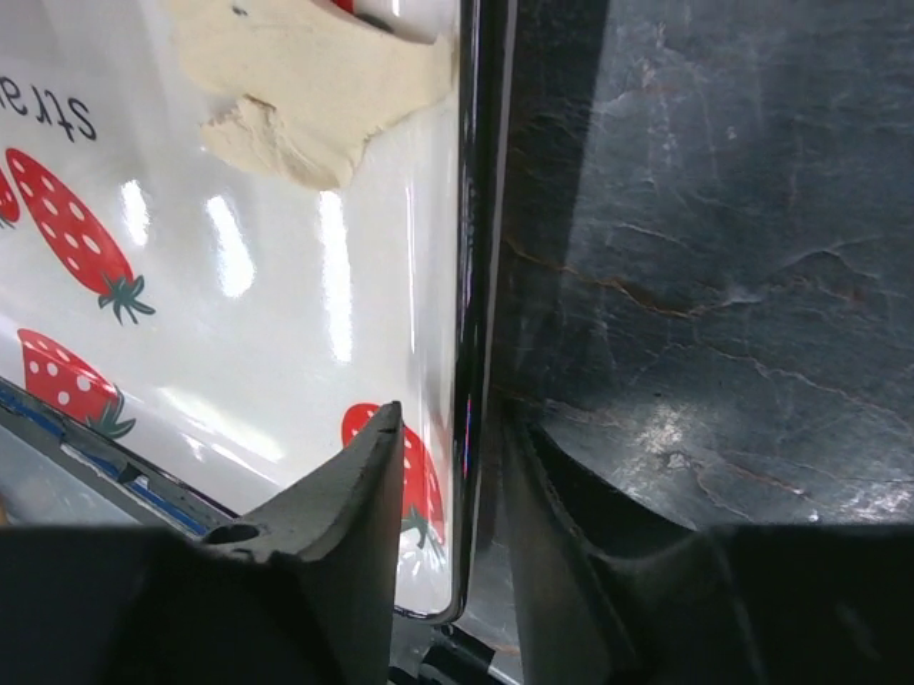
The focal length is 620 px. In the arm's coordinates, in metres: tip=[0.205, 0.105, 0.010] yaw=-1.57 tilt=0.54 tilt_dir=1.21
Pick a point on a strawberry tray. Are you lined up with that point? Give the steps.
Strawberry tray: pixel (179, 310)
Spot straight below the gripper: (454, 415)
Offset right in the image ≈ -0.103 m
Offset up in the image ≈ -0.009 m (measured in the arm's xy plane; from this camera angle, the point appears above the landing spot)
Image right, in the arm's axes = (cos(yaw), sin(yaw)) = (cos(-1.57), sin(-1.57)) = (0.001, -1.000)
Image up, in the arm's axes = (-sin(yaw), cos(yaw)) = (1.000, 0.001)
Move = offset right · image right + offset up · image up = -0.103 · (0.001, -1.000) + (-0.009) · (1.000, 0.001) = (-0.009, 0.103) m
Goal = tip + move = (0.205, 0.105) + (-0.009, 0.103) = (0.196, 0.208) m
Length of the move = √((-0.009)² + 0.103²) = 0.103 m
Lined up (within 0.02 m)? 0.103 ≥ 0.02, so no
